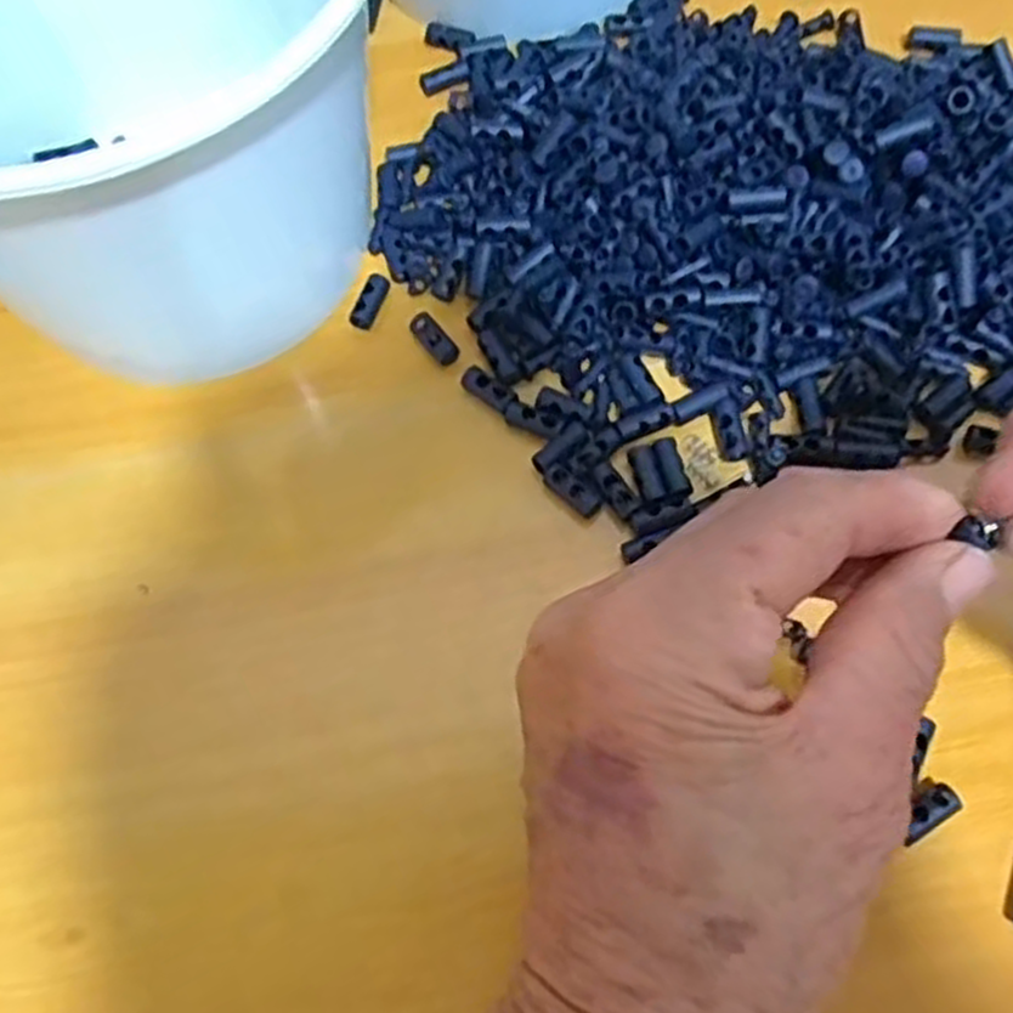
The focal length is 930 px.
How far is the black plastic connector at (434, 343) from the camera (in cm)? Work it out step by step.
Endpoints: (414, 317), (454, 363)
True size ≈ 2.0 cm
Apparent size = √((454 - 414)² + (363 - 317)²) = 61 px
Depth = focal length × true size / apparent size = 930 × 2.0 / 61 = 30.5 cm
